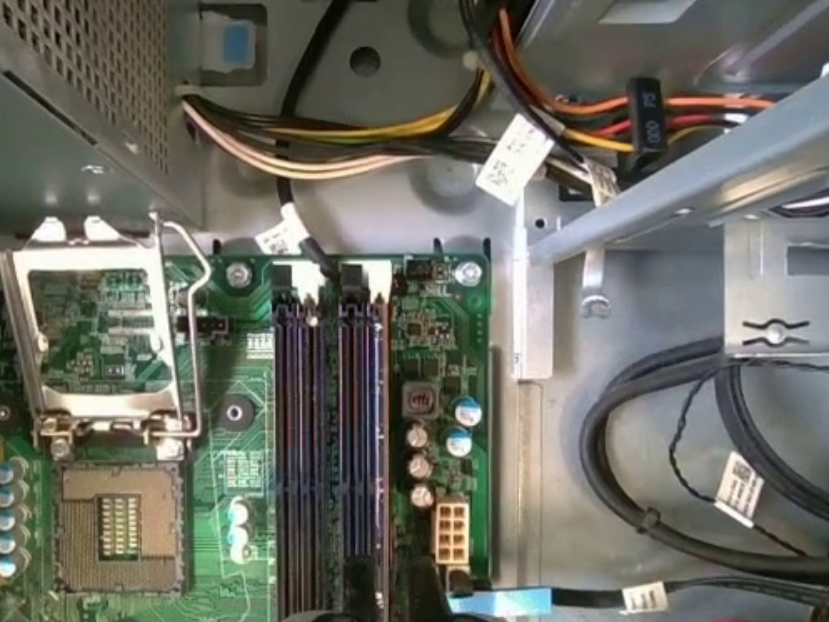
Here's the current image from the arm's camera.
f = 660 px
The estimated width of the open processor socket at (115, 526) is 4.0 centimetres.
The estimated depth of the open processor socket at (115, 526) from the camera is 21.0 centimetres.
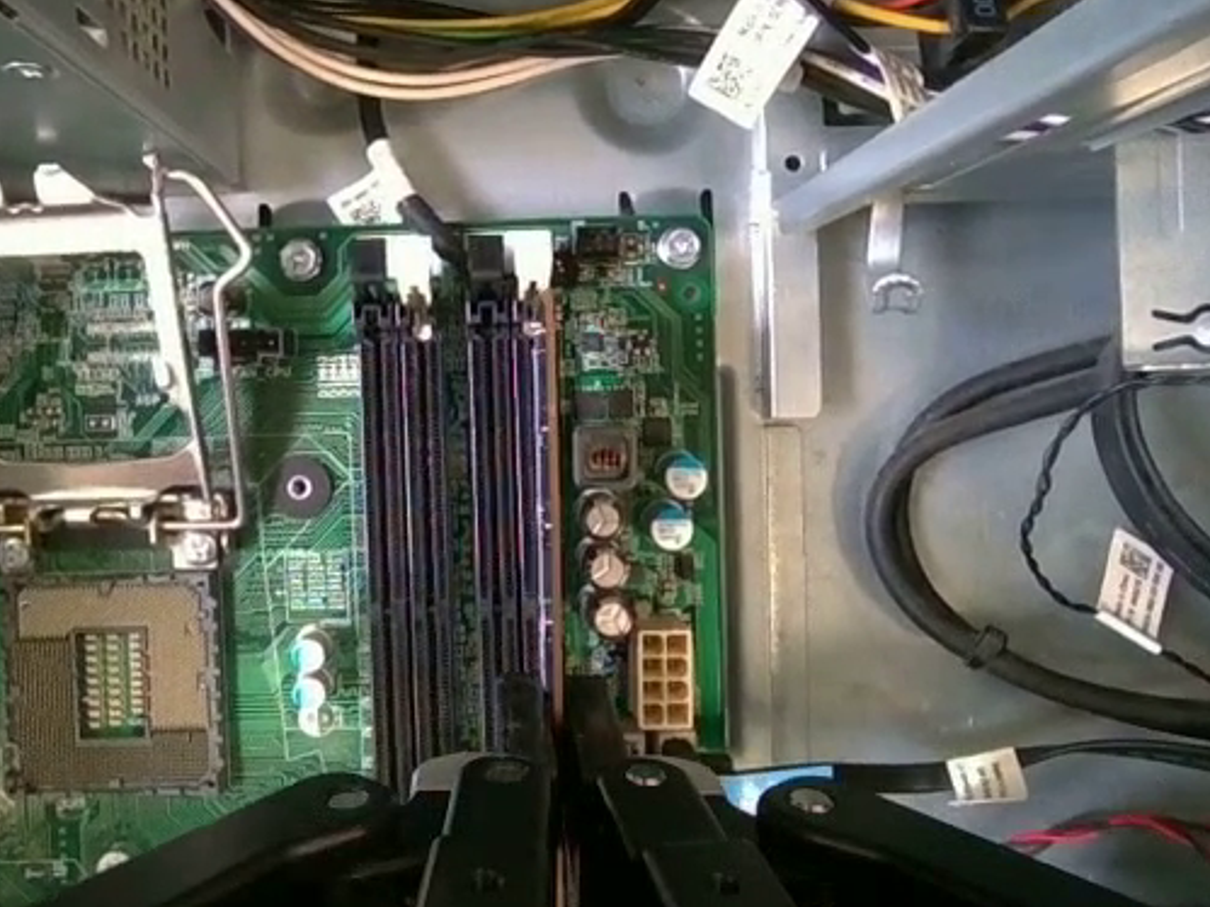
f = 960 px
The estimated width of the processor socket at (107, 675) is 4.0 centimetres.
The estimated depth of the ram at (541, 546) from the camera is 17.6 centimetres.
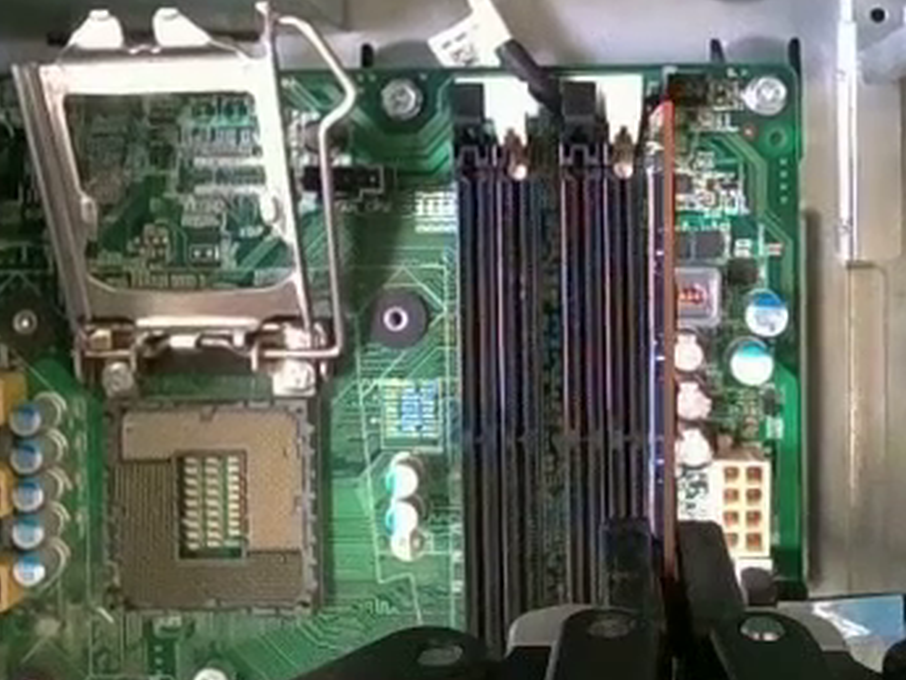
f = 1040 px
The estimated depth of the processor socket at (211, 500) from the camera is 20.7 centimetres.
